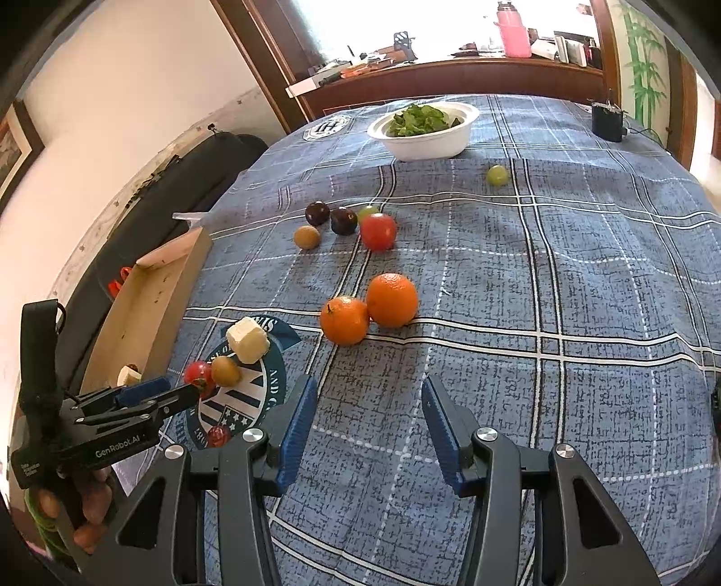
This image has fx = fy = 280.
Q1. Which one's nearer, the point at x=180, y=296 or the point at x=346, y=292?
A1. The point at x=346, y=292

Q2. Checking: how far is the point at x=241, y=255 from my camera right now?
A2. ~13.2in

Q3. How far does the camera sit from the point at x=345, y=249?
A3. ~10.3in

